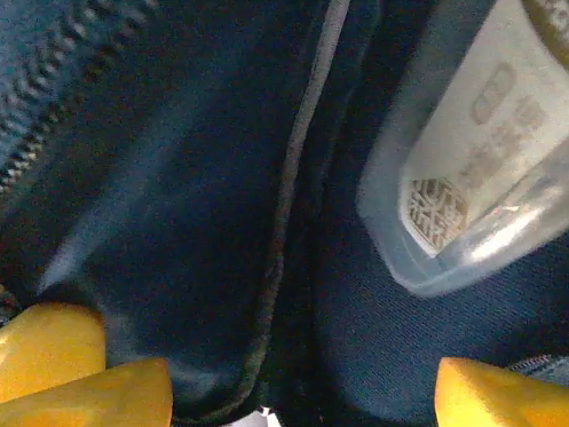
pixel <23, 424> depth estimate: 7.0 cm
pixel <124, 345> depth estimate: 12.1 cm
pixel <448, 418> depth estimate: 8.7 cm
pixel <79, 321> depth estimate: 10.2 cm
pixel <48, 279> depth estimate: 10.4 cm
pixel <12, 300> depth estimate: 10.7 cm
